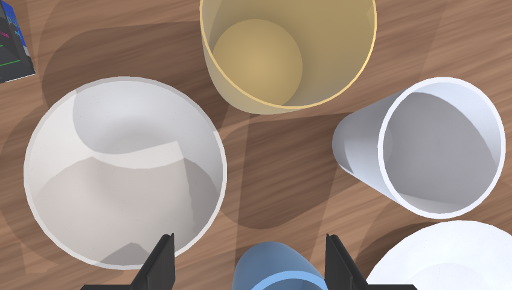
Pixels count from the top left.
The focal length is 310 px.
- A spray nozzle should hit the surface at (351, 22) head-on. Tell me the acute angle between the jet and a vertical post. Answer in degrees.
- 89 degrees
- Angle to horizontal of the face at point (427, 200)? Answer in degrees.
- 82 degrees
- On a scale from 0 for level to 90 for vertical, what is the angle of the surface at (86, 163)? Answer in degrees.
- 28 degrees
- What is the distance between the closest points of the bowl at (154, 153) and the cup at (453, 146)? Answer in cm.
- 8.6 cm
